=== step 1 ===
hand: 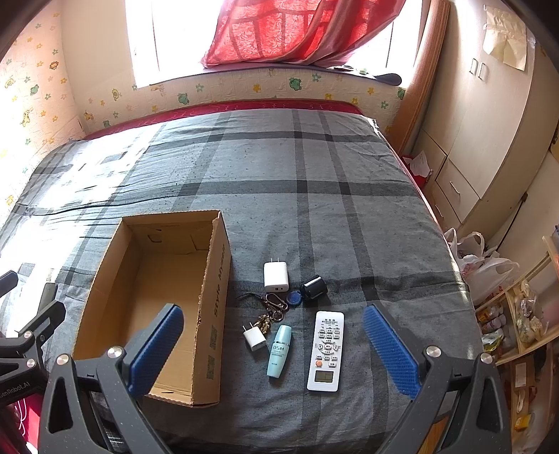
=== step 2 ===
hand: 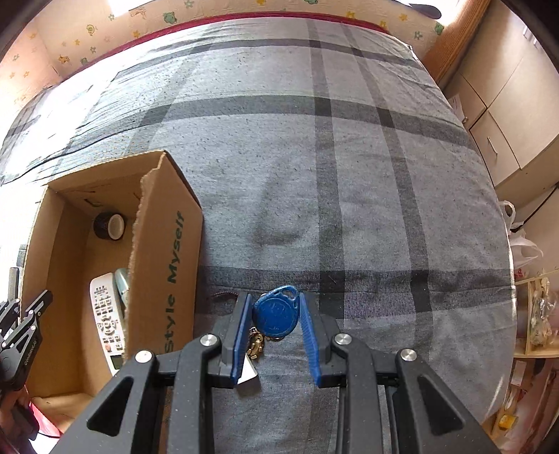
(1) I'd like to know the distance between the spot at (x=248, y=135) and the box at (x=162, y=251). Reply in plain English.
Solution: Measured in 3D, the distance from the spot at (x=248, y=135) to the box at (x=162, y=251) is 22.0 centimetres.
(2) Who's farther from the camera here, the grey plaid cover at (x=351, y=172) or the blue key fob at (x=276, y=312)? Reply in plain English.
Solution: Between the grey plaid cover at (x=351, y=172) and the blue key fob at (x=276, y=312), the one lying at greater depth is the grey plaid cover.
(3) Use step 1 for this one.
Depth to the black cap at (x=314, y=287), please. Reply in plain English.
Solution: The estimated depth of the black cap at (x=314, y=287) from the camera is 35.5 centimetres.
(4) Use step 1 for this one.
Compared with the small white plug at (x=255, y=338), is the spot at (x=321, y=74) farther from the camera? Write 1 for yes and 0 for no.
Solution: 1
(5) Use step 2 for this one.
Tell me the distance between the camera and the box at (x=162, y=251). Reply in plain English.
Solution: The box at (x=162, y=251) has a depth from the camera of 15.6 centimetres.
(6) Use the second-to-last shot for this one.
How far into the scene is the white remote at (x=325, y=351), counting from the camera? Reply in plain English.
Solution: Looking through the camera, the white remote at (x=325, y=351) is about 29.5 centimetres away.
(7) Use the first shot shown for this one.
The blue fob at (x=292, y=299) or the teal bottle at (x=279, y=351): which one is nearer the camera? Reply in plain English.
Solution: Comparing how far the blue fob at (x=292, y=299) and the teal bottle at (x=279, y=351) are from the camera, the nearer is the teal bottle.
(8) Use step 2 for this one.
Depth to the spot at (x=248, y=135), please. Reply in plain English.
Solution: The spot at (x=248, y=135) sits 30.4 centimetres from the camera.
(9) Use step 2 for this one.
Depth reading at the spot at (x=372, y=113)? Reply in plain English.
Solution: The camera is separated from the spot at (x=372, y=113) by 32.9 centimetres.
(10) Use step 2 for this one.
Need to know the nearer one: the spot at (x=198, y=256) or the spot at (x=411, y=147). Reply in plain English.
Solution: Between the spot at (x=198, y=256) and the spot at (x=411, y=147), the one that comes first in depth is the spot at (x=198, y=256).
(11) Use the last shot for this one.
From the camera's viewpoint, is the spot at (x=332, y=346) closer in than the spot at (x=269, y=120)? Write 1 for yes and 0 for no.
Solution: 1
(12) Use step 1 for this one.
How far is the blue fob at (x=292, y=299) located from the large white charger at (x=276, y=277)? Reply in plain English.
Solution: distance from the blue fob at (x=292, y=299) to the large white charger at (x=276, y=277) is roughly 4.9 centimetres
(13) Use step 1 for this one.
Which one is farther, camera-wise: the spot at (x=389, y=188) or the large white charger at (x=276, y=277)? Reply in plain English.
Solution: Comparing how far the spot at (x=389, y=188) and the large white charger at (x=276, y=277) are from the camera, the farther is the spot at (x=389, y=188).
